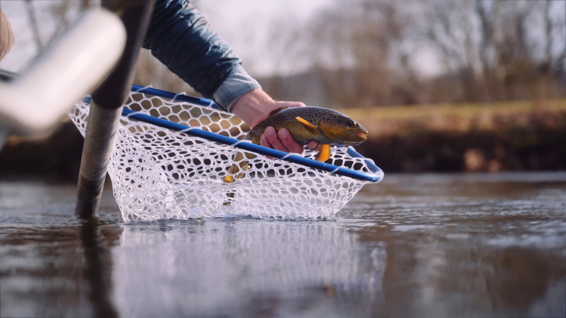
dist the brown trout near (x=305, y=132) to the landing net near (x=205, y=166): 0.19 metres
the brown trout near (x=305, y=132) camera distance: 1.18 metres
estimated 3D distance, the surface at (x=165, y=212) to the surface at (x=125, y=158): 0.11 metres
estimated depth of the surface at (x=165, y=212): 1.24 metres
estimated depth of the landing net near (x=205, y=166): 1.28 metres
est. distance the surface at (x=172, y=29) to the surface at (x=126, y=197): 0.27 metres
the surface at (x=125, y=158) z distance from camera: 1.23 metres
